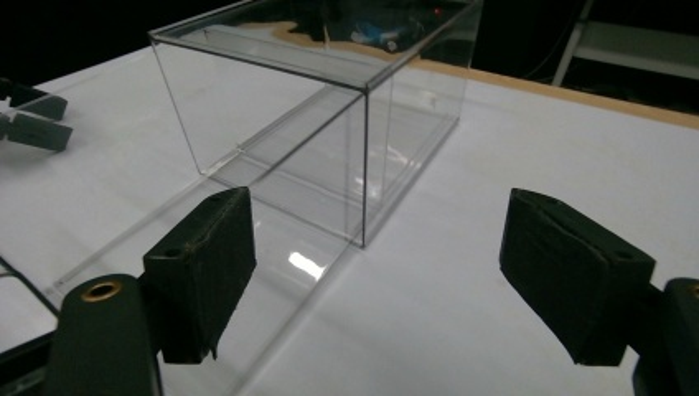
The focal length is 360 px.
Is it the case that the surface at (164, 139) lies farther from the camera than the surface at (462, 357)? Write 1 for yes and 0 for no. 1
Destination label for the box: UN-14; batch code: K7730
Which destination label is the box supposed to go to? UN-14
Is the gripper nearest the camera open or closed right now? It's open.
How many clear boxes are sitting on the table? There is one clear box on the table.
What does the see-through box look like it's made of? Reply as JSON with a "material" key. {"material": "clear plastic"}
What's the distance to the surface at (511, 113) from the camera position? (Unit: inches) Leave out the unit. 14.2
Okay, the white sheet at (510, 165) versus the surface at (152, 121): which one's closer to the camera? white sheet at (510, 165)
